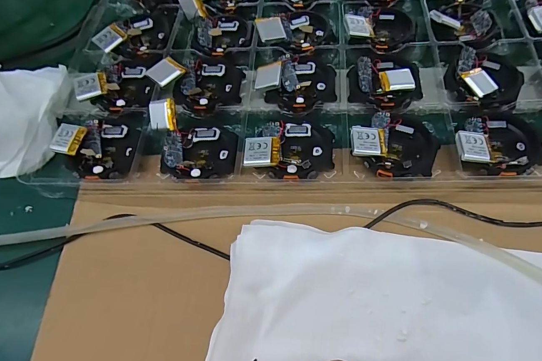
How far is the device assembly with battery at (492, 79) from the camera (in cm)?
23.8
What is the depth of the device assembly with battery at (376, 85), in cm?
24.2
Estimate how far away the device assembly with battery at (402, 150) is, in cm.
21.8
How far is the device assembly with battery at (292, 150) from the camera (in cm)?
22.3
